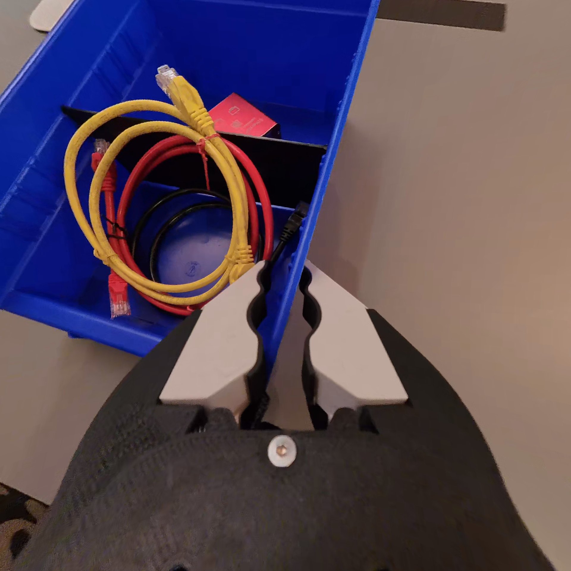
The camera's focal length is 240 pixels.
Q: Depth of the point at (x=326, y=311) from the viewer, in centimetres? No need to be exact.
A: Maybe 9 centimetres.
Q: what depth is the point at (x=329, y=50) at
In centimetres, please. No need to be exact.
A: I'd estimate 21 centimetres.
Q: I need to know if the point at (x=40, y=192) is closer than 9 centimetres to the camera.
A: no
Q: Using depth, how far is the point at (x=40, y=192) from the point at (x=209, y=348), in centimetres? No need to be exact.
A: About 20 centimetres.
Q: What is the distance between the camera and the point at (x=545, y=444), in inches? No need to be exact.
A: About 7 inches from the camera.
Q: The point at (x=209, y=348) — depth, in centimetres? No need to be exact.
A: 8 centimetres, roughly.
